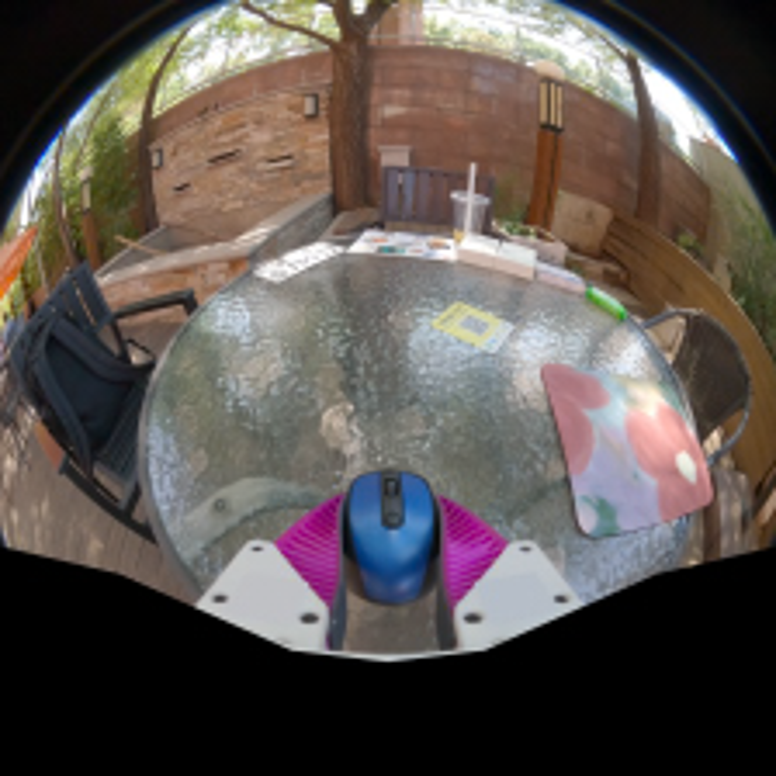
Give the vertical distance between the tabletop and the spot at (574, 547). Around 0.0 cm
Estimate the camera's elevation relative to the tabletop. Around 21.0 cm
